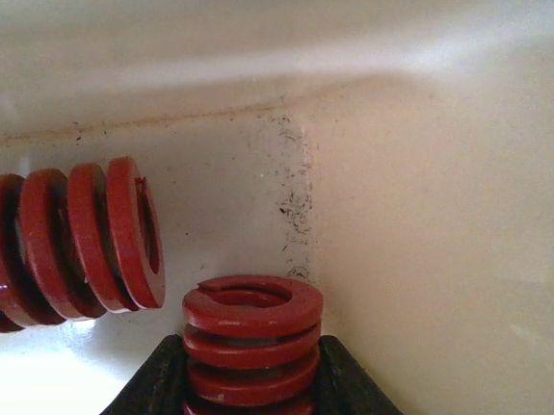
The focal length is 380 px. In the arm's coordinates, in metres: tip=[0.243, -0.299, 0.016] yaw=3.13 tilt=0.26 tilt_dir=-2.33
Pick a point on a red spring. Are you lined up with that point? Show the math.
Red spring: at (252, 327)
Spot straight below the gripper: (254, 358)
Offset right in the picture ≈ -0.003 m
Offset up in the picture ≈ 0.020 m
Picture right, in the arm's axes = (cos(yaw), sin(yaw)) = (cos(3.13), sin(3.13)) = (-1.000, 0.012)
Picture up, in the arm's axes = (-sin(yaw), cos(yaw)) = (-0.012, -1.000)
Move = offset right × picture right + offset up × picture up = -0.003 × (-1.000, 0.012) + 0.020 × (-0.012, -1.000) = (0.003, -0.020) m
Goal = tip + move = (0.243, -0.299) + (0.003, -0.020) = (0.246, -0.319) m
Distance to move = √(0.003² + (-0.020)²) = 0.02022 m
Lined up (within 0.02 m)? 0.02022 ≥ 0.02, so no
